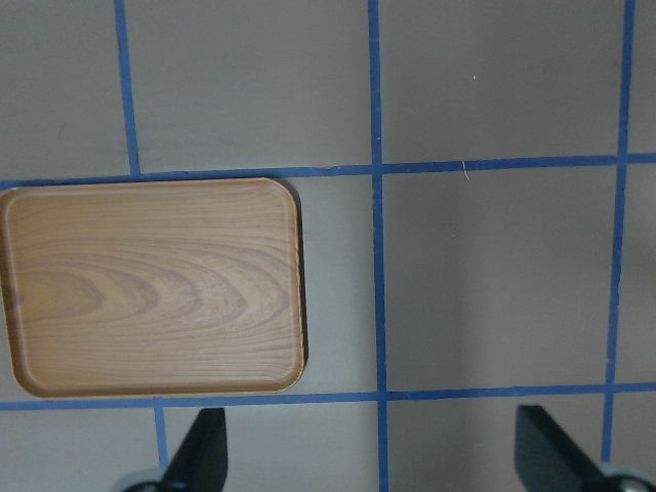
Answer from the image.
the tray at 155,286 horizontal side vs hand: left
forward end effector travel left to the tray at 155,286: 33.5 cm
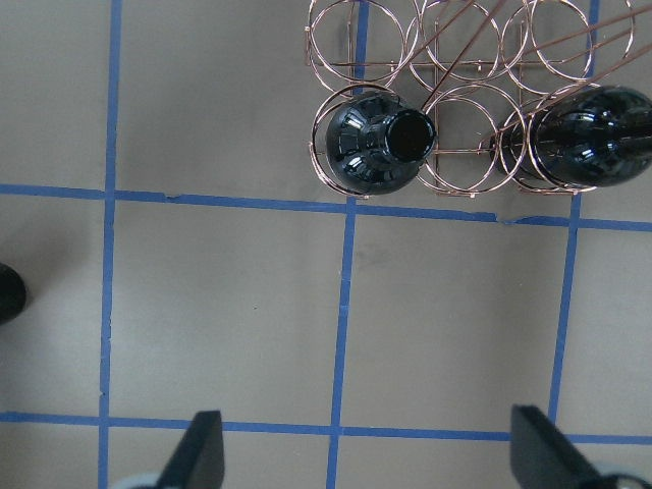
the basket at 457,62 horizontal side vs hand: right
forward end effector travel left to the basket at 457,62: 32.8 cm
